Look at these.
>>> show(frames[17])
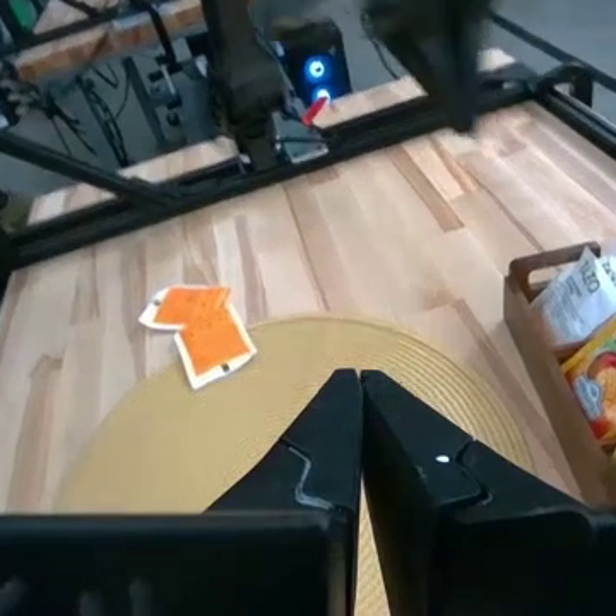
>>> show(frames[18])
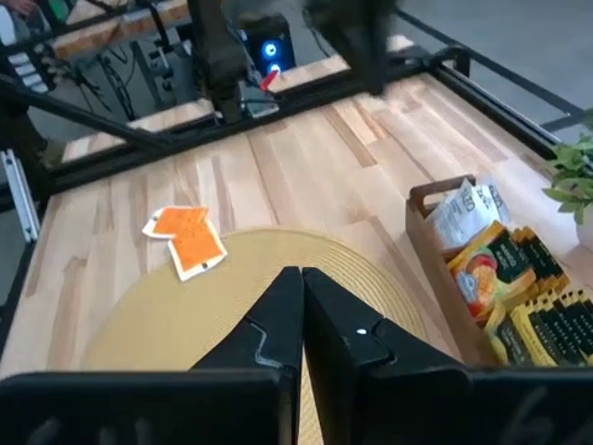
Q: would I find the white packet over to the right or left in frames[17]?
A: right
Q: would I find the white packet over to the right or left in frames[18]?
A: right
